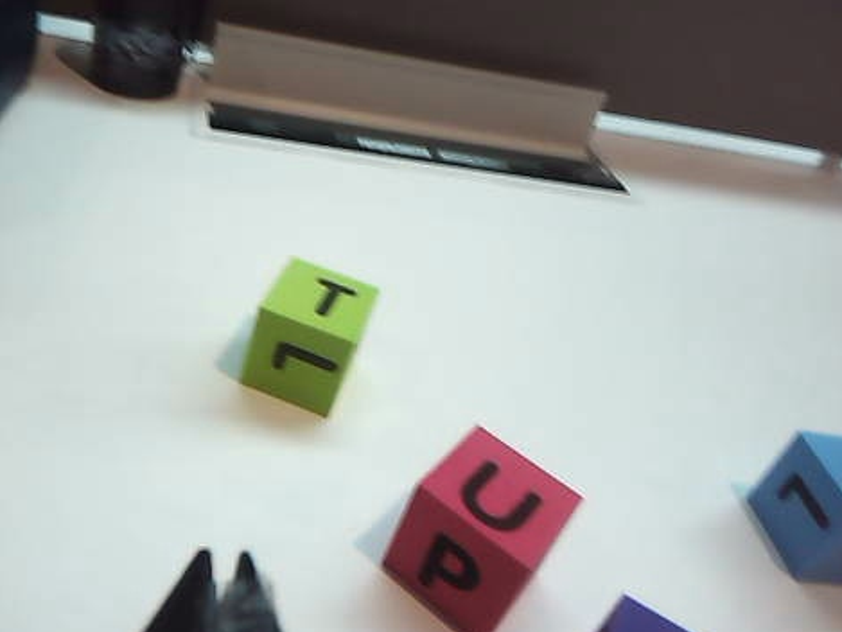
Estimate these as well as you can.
Compared with the fingertips, the red block @ [483, 532] sits off to the side by 75 millimeters to the right.
The axial distance from the jaws to the red block @ [483, 532] is 150 millimeters.
